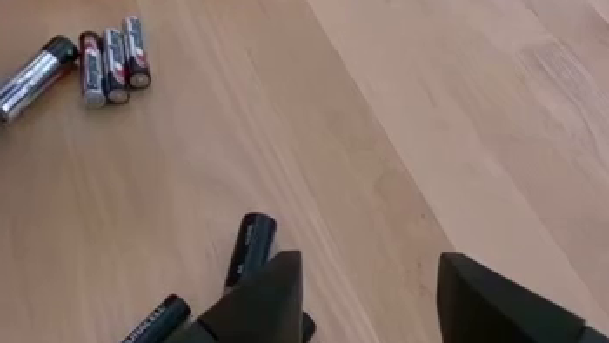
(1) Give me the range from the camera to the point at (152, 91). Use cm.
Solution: Around 26.6 cm
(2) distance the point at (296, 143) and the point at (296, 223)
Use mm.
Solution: Around 43 mm
